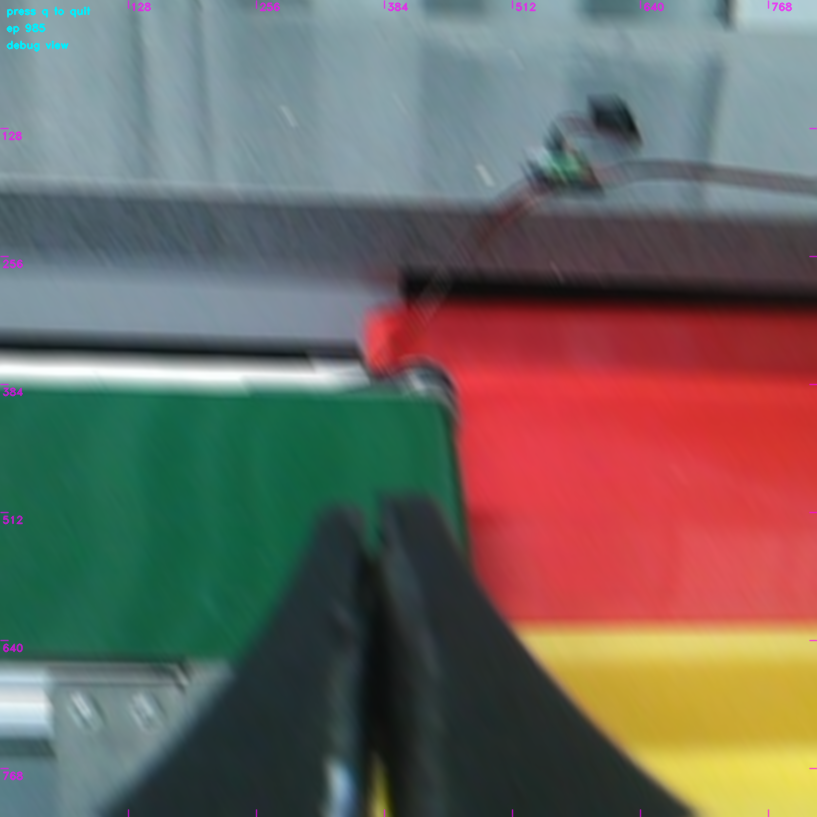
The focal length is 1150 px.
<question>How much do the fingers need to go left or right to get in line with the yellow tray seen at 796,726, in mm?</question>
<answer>It's 129 millimetres right.</answer>
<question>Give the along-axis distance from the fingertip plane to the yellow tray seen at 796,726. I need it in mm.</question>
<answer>Looks like 191 millimetres.</answer>
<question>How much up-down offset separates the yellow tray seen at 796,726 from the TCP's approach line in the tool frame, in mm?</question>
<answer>Approximately 186 millimetres down.</answer>
